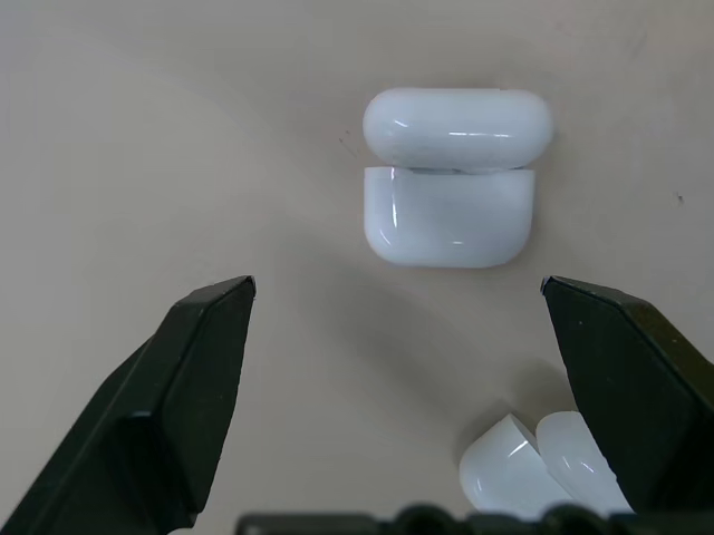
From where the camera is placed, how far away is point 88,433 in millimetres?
57

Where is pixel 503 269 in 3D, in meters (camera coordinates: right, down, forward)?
(0.045, 0.000, 0.134)

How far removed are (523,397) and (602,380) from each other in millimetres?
68

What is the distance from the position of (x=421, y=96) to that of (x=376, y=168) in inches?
0.96

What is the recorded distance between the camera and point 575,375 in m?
0.09

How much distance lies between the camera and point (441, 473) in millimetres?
148

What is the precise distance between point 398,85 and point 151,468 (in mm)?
117

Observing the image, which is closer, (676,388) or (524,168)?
(676,388)

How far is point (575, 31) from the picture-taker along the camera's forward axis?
0.13m

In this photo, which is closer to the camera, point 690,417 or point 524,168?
point 690,417

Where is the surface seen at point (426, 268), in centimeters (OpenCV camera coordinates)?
(2.1, -0.1, 13.7)

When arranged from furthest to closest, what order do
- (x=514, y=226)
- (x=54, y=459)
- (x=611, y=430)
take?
(x=514, y=226)
(x=611, y=430)
(x=54, y=459)

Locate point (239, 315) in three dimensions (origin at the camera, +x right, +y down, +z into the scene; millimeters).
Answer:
(-24, 9, 90)

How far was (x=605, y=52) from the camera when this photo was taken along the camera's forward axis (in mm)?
126

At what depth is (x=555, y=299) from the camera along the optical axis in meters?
0.10

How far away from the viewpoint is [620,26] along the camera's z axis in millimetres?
125

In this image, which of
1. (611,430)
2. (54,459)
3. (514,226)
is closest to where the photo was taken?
(54,459)

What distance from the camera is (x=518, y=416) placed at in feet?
0.47

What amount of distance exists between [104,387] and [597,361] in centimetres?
8.3

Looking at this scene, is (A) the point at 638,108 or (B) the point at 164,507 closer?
(B) the point at 164,507

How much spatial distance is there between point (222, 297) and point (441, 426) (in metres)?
0.10

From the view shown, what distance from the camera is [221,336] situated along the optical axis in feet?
0.26
